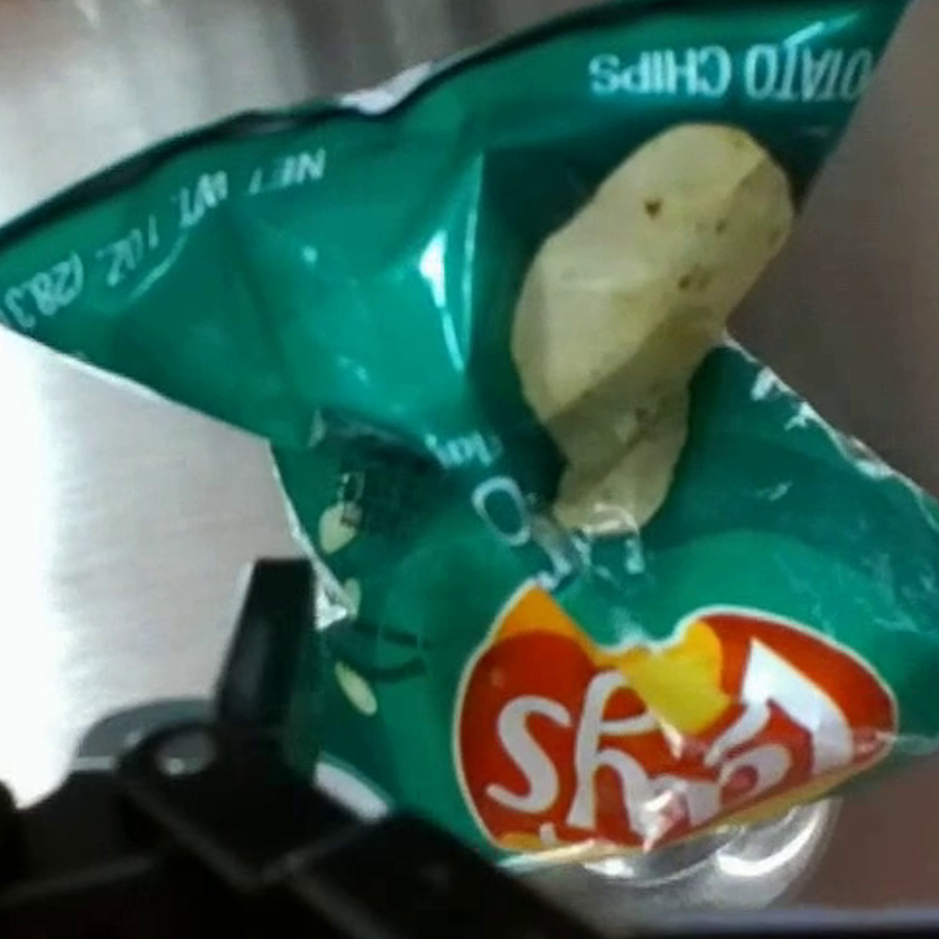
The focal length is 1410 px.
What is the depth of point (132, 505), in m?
0.226
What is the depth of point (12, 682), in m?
0.232
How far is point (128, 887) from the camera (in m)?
0.105
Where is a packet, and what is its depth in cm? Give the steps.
Pixel: (661, 613)
Edges: (403, 76), (639, 849)
Size in the image = √((639 - 403)² + (849 - 76)²) = 808 px
Physical size ≈ 9.8 cm
Depth = focal length · physical size / size in the image = 1410 · 9.8 / 808 = 17.1 cm
